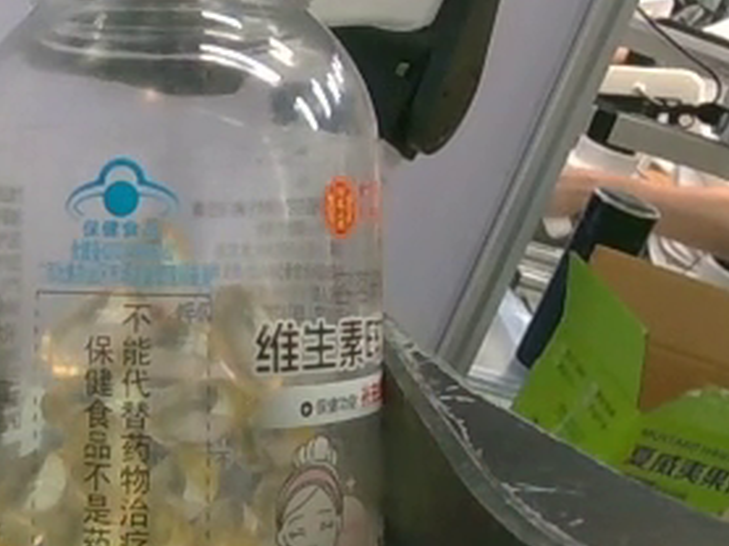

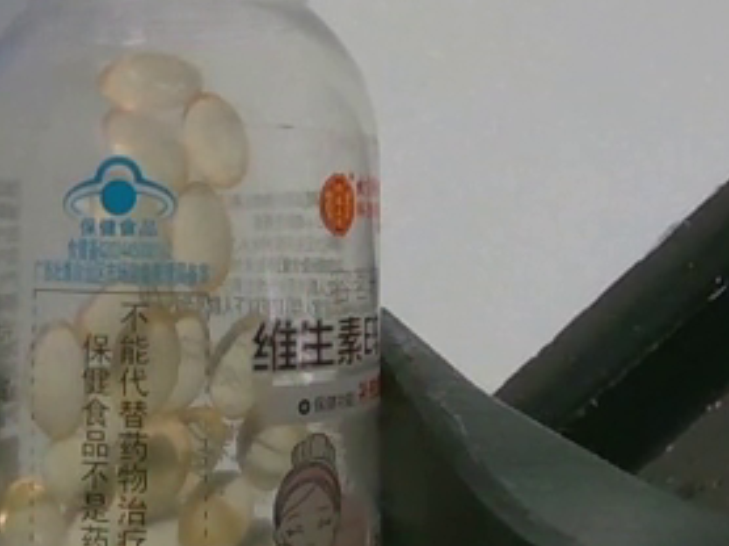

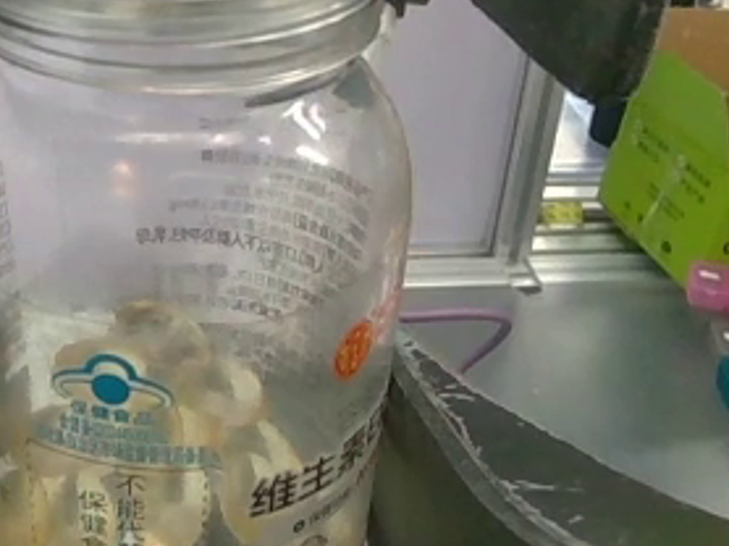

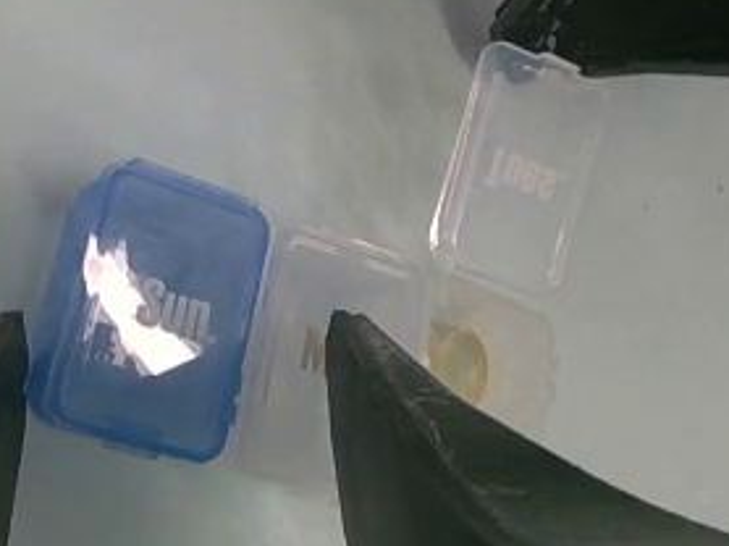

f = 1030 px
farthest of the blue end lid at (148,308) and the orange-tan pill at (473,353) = orange-tan pill
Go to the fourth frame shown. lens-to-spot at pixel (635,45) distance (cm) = 18.7
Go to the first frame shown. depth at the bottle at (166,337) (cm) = 10.3
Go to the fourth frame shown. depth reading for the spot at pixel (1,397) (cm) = 12.1
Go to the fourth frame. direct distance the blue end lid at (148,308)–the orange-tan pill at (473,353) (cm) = 7.7
